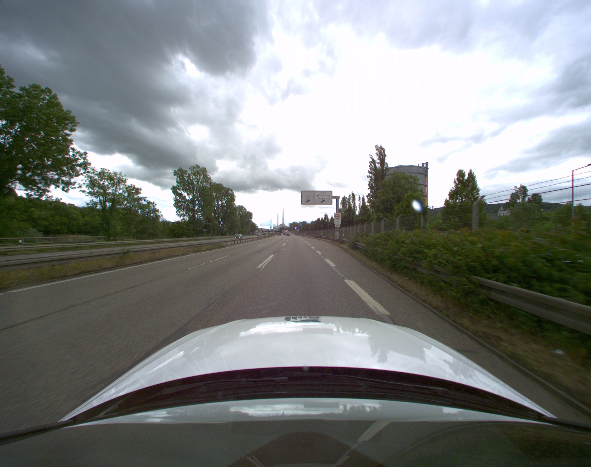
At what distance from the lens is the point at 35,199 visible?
26664 millimetres

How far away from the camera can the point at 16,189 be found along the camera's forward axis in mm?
24662

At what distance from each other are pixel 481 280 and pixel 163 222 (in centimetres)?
7666

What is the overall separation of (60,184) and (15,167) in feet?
21.2

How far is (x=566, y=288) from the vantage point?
253cm

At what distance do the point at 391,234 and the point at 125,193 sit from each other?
168ft

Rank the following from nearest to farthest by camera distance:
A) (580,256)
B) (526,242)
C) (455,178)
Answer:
1. (580,256)
2. (526,242)
3. (455,178)

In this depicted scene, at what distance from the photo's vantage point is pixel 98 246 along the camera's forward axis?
1117 inches

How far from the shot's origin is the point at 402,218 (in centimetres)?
975

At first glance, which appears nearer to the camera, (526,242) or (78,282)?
(526,242)

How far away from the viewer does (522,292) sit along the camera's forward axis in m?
2.88

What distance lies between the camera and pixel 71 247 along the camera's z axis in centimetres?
2525

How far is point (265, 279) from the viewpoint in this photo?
7307 mm

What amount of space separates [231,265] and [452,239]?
9.16 m

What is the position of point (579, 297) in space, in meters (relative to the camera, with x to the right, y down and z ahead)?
(3.14, 0.73, 2.48)

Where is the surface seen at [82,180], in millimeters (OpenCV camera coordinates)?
(-36080, -8485, 36696)

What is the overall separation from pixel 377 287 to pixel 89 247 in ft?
114

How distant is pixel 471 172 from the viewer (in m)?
15.2

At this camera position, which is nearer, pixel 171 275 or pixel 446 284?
pixel 446 284

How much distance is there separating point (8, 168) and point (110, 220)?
1793 centimetres

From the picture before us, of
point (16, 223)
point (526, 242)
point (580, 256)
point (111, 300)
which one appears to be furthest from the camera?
point (16, 223)

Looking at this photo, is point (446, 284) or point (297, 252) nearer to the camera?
point (446, 284)

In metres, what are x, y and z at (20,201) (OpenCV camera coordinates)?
(-32.85, -3.64, 26.05)
